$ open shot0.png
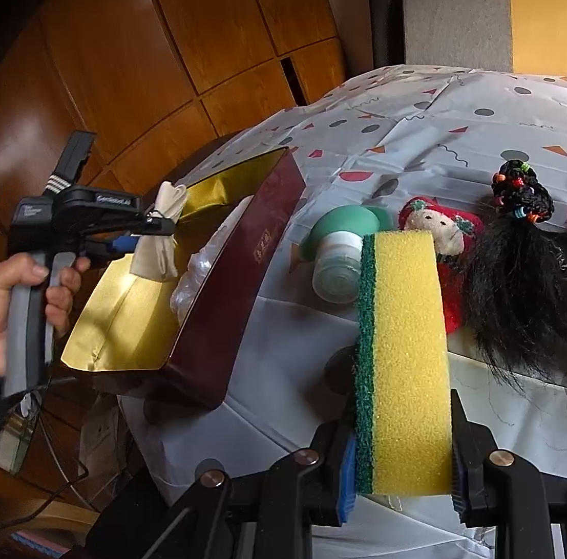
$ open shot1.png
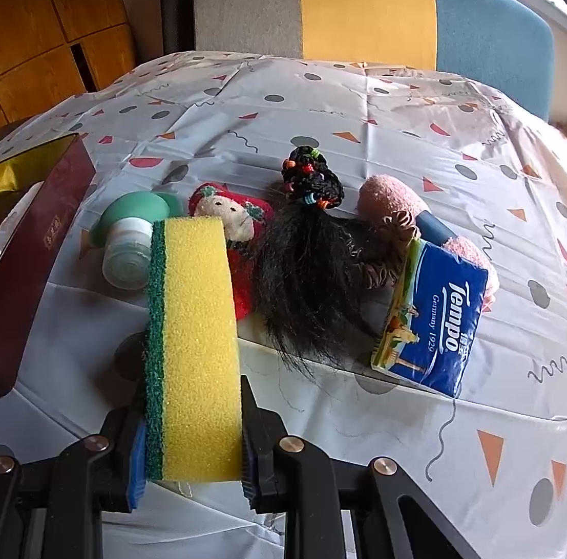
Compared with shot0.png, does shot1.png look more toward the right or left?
right
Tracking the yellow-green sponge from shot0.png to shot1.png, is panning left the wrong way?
no
